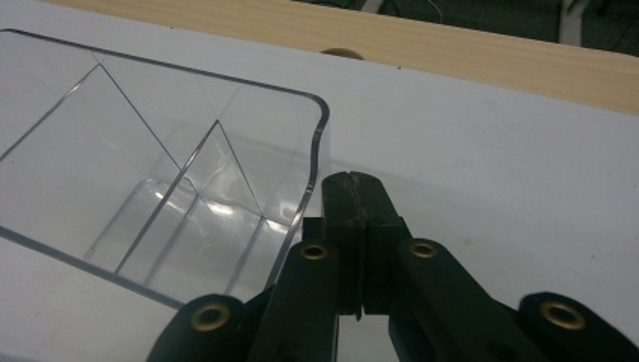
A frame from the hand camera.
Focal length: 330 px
- Would point x=440, y=154 be farther from the viewpoint than point x=386, y=300? Yes or no?
- Yes.
- Would point x=62, y=319 be farther from the viewpoint than point x=392, y=41? Yes or no?
- No.
- Would point x=472, y=113 be farther from the viewpoint than point x=118, y=47? Yes or no?
- No.
- Camera distance of point x=163, y=320, in cm?
- 16.0 centimeters.
